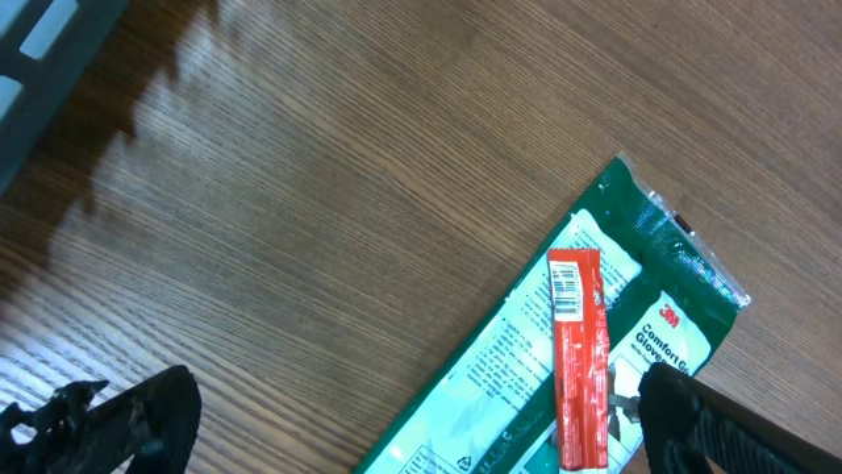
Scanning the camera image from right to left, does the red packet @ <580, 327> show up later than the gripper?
no
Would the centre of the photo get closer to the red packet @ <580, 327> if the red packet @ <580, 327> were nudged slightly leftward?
yes
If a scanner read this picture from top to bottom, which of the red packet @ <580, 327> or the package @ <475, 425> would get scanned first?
the red packet
